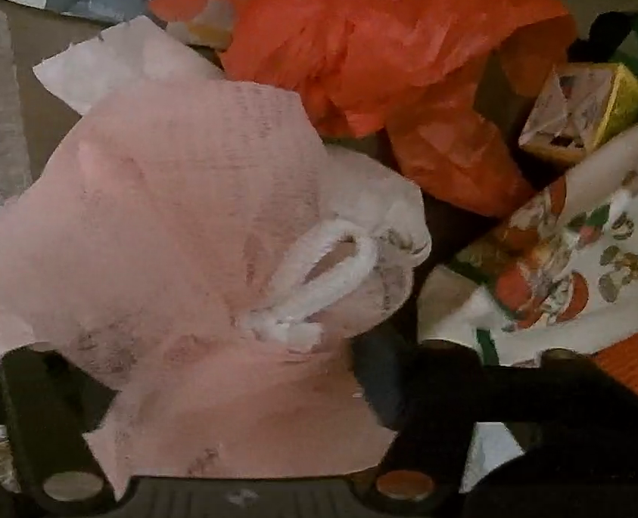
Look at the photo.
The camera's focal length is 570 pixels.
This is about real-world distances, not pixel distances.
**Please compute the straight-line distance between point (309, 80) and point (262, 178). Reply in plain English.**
The distance from point (309, 80) to point (262, 178) is 0.035 m.

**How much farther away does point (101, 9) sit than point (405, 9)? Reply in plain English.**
Seen from the camera, point (101, 9) lies further off than point (405, 9) by about 0.030 m.

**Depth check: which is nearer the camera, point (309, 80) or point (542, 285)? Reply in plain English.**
In this photo, of point (309, 80) and point (542, 285), the one closer to the camera is point (309, 80).

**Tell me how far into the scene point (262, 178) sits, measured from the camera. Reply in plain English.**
The depth of point (262, 178) is 0.122 m.

